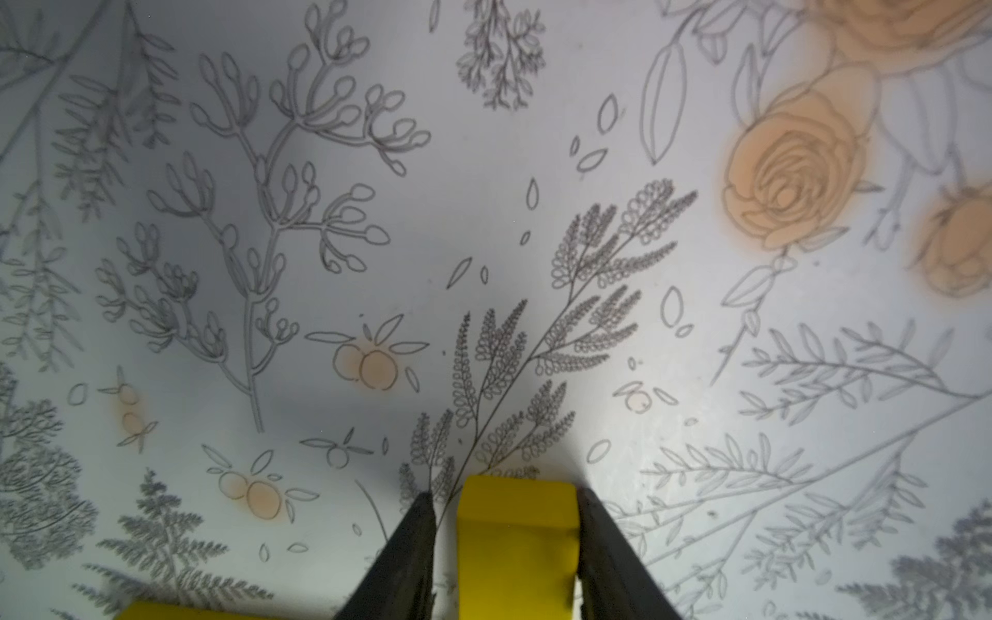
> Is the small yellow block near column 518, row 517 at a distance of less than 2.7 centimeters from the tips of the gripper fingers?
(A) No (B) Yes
(B) Yes
